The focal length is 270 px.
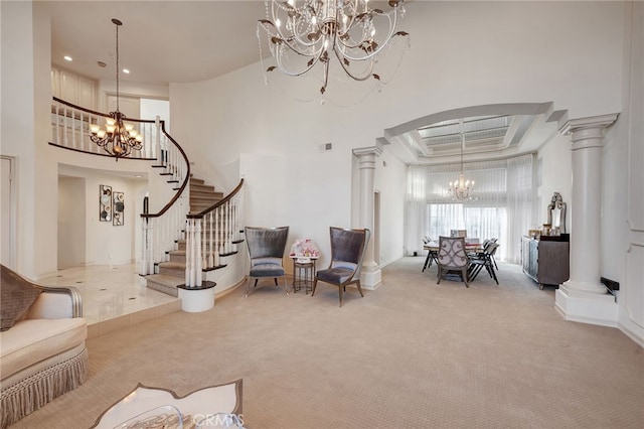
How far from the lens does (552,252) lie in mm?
4805

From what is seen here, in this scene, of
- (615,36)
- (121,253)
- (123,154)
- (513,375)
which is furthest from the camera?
(121,253)

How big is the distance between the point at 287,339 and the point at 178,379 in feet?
3.51

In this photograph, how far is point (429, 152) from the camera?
8.72 metres

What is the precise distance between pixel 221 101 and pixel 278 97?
6.77 feet

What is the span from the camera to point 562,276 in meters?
4.74

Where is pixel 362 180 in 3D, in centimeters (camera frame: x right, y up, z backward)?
(78, 65, -511)

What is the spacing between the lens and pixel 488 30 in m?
3.92

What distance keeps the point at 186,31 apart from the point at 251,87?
1.59m

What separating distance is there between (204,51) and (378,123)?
4438 millimetres

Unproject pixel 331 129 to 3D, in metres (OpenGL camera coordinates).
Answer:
(0.19, 1.67, -5.22)

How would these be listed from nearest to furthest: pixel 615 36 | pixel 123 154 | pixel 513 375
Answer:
pixel 513 375 < pixel 615 36 < pixel 123 154

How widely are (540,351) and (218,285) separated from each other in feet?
14.1

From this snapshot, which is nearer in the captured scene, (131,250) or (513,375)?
(513,375)

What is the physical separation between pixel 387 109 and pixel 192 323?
4446mm

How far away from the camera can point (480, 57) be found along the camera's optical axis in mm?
3965

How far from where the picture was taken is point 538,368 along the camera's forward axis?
236cm

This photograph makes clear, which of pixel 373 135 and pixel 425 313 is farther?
pixel 373 135

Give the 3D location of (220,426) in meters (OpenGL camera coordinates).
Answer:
(-0.44, -0.93, -1.17)

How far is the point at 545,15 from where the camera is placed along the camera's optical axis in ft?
11.9

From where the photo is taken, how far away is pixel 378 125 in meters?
4.75

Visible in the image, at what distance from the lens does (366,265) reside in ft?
16.4

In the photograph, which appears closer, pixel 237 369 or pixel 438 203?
pixel 237 369
